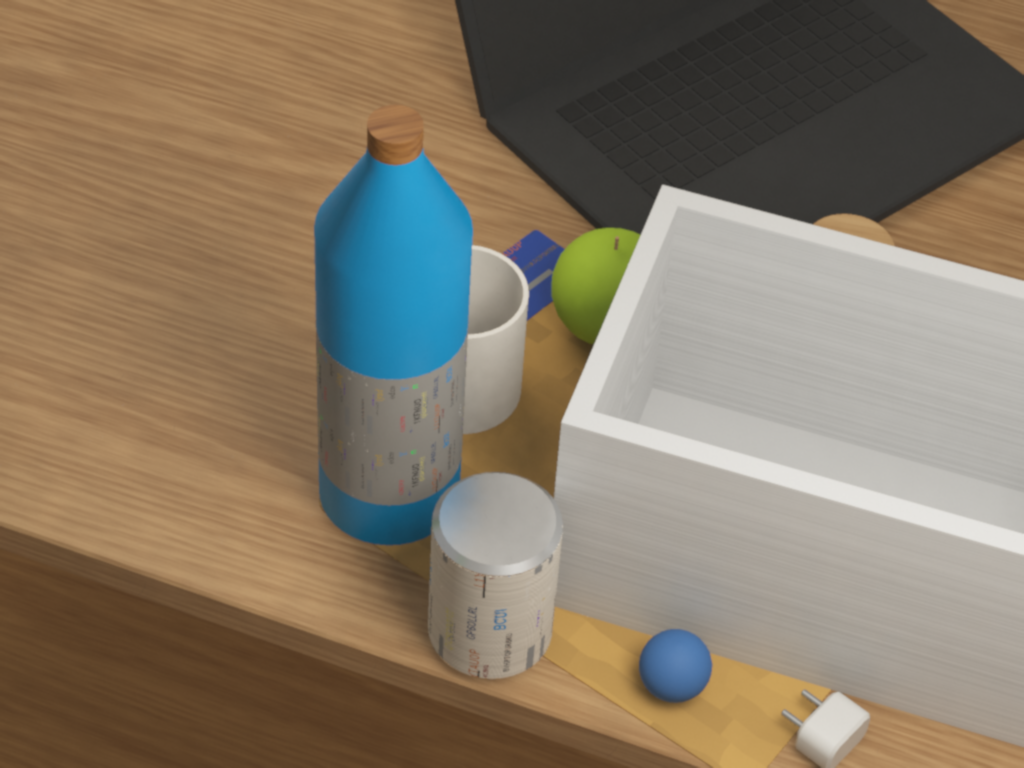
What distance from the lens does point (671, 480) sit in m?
1.367

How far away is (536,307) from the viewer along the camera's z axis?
164.8 cm

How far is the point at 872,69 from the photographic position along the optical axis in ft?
5.914

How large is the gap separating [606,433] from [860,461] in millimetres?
273

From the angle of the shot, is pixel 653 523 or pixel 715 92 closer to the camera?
pixel 653 523

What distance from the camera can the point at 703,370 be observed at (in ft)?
5.169

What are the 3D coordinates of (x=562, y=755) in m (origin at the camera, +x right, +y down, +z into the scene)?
(0.045, 0.331, 2.199)

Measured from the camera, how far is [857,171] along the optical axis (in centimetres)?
173.3

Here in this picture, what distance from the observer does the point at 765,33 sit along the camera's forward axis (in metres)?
1.823

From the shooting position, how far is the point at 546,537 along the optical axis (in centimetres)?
138.5

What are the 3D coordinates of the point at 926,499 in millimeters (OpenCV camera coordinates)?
(261, 73, 1553)

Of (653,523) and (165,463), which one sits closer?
(653,523)

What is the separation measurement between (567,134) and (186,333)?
1.035 ft

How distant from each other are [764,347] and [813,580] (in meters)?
0.202

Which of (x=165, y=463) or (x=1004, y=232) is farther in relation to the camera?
(x=1004, y=232)

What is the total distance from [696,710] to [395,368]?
271mm

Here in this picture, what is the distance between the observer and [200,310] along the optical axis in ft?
5.364
